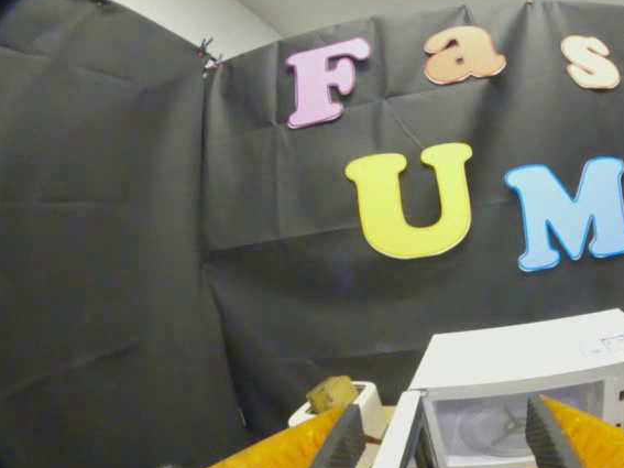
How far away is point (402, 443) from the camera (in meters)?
0.35

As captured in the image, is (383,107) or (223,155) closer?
(383,107)

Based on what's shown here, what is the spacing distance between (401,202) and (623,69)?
3.005ft

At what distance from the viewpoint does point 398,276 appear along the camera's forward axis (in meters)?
0.91

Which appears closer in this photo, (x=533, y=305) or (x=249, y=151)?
(x=533, y=305)

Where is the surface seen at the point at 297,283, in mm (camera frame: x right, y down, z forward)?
(-45, 157, 997)

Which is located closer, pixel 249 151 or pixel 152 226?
pixel 152 226

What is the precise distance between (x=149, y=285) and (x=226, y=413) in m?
0.49

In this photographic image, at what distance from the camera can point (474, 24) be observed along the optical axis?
0.90 m

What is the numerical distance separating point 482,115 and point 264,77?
0.77 metres

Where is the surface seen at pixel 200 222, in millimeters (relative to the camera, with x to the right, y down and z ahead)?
(-373, -42, 1125)

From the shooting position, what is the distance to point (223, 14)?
5.747ft

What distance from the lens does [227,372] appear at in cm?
102.0

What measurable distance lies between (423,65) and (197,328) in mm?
1130

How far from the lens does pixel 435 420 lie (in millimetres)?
461

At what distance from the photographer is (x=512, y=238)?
0.81m

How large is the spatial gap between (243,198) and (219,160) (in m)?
0.19

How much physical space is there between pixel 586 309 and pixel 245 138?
1.21 meters

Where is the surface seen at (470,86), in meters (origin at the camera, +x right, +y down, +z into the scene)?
(0.430, -0.510, 0.883)

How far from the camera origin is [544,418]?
94 mm

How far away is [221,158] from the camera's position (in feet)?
3.75
